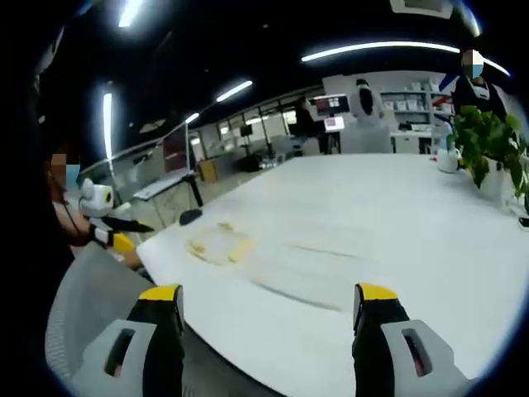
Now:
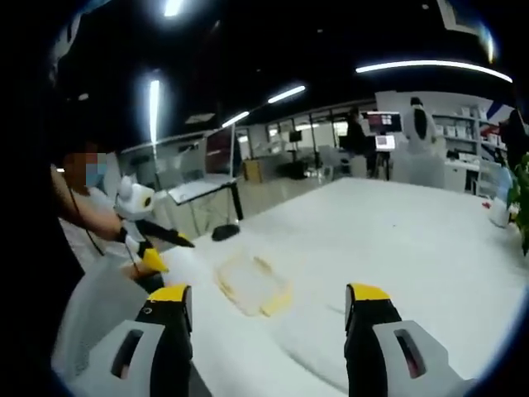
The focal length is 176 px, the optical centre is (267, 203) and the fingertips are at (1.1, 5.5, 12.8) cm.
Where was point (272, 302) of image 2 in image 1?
[238, 252]
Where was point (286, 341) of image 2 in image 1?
[255, 276]
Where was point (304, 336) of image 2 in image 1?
[271, 270]
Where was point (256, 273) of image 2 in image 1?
[221, 236]
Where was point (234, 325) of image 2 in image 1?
[208, 275]
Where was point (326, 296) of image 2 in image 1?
[289, 240]
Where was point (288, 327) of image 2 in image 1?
[255, 267]
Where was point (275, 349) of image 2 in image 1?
[245, 284]
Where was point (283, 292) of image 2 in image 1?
[247, 243]
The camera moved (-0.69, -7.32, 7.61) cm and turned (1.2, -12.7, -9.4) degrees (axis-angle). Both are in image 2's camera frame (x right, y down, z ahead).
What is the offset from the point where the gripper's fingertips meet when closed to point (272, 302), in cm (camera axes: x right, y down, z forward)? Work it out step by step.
In image 1: (238, 252)
Lens distortion: too large to triangulate
Estimated depth ≈ 28.0 cm
Right of the camera ≈ 1.1 cm
Down from the camera ≈ 17.8 cm
Offset = (right, down, depth) - fingertips = (1.1, 17.8, 28.0) - (1.1, 5.5, 12.8) = (0.0, 12.3, 15.2) cm
Would closing now pinch that exact spot? no
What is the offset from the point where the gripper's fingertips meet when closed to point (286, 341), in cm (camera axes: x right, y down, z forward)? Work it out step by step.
In image 1: (255, 276)
Lens distortion: too large to triangulate
Estimated depth ≈ 19.9 cm
Right of the camera ≈ 2.9 cm
Down from the camera ≈ 20.2 cm
Offset = (right, down, depth) - fingertips = (2.9, 20.2, 19.9) - (1.1, 5.5, 12.8) = (1.8, 14.7, 7.1) cm
Would closing now pinch that exact spot? no
